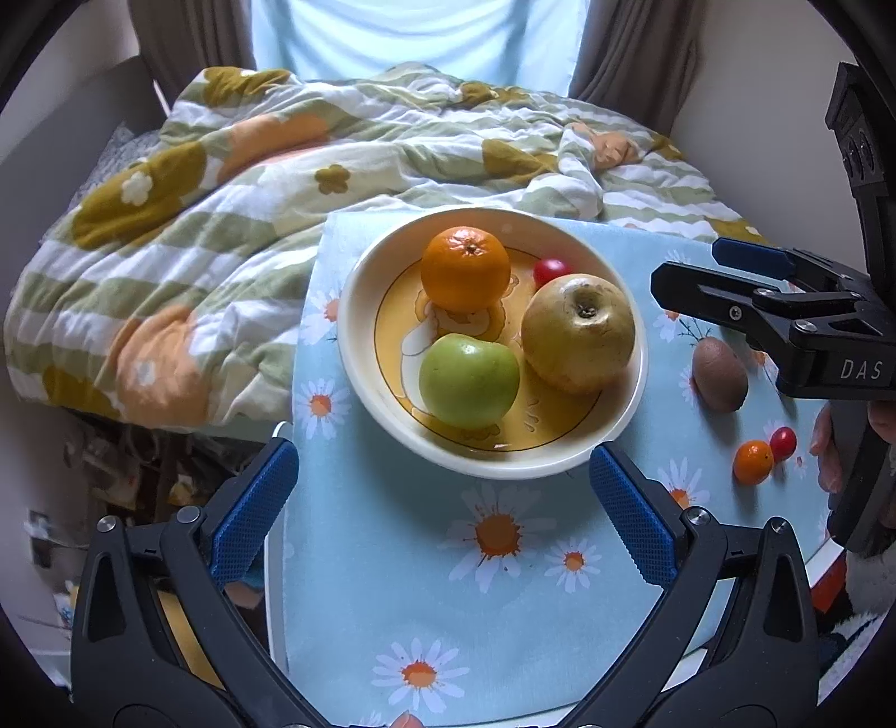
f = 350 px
Which object, the green apple located at (468, 377) or the bowl located at (387, 325), has the smaller real-world dimensions?
the green apple
From the camera's view, does the tomato located at (549, 269) sit to the right or to the left of the bowl located at (387, 325)?
right
Tell me the move, in the camera's own directions (left/right, up/down, forward/back), that brings the green apple located at (468, 377) to where the bowl located at (387, 325) is. Report lengths in cm.
5.0 centimetres to the left, 2.8 centimetres up and 6.5 centimetres forward
